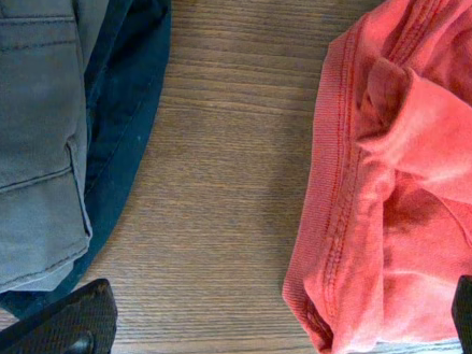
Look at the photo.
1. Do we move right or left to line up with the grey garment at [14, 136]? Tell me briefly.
From what I can see, left.
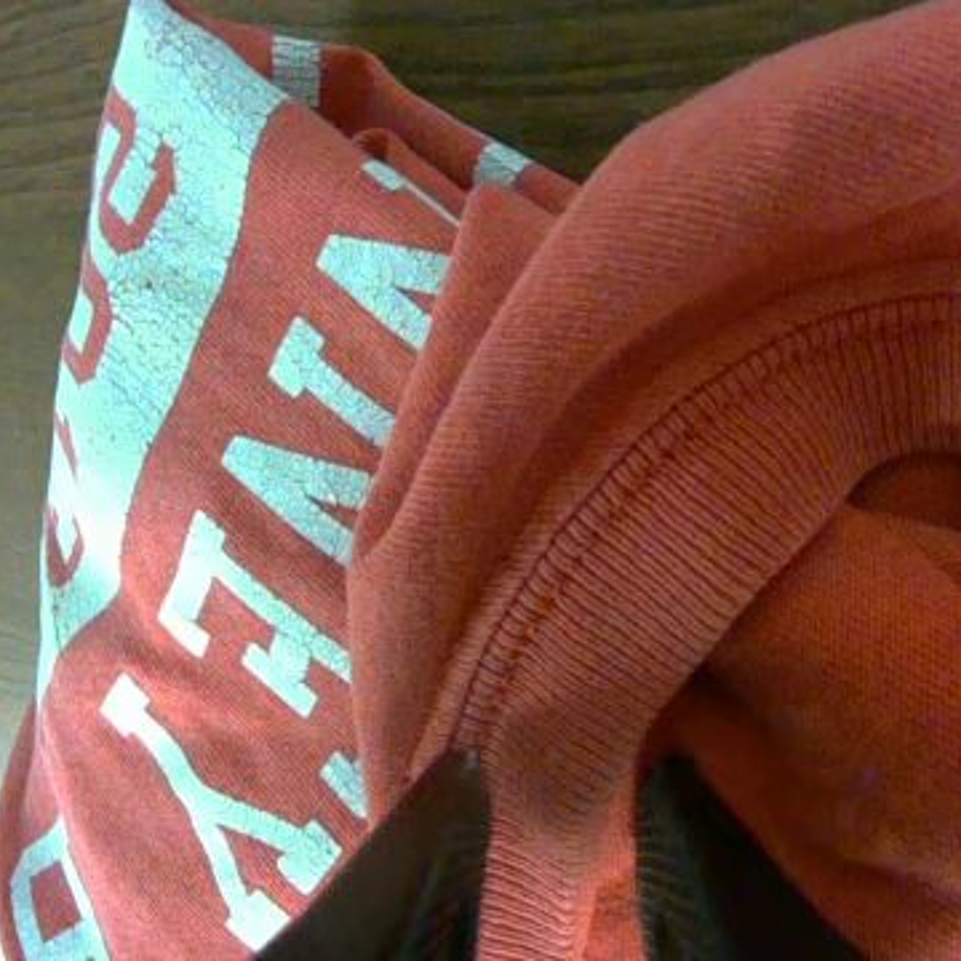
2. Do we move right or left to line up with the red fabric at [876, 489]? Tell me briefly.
From what I can see, right.
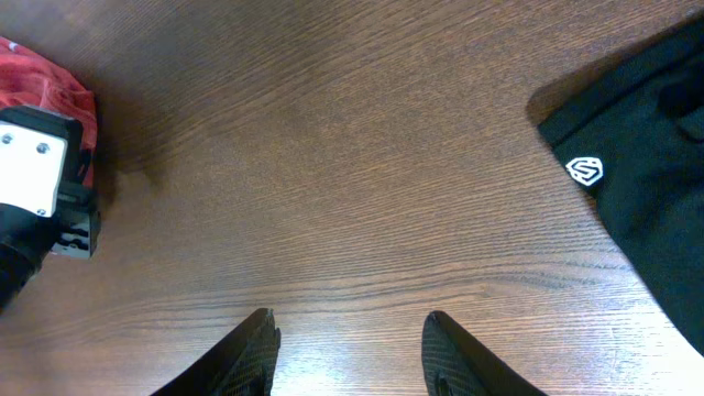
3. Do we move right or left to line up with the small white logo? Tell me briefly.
From what I can see, right.
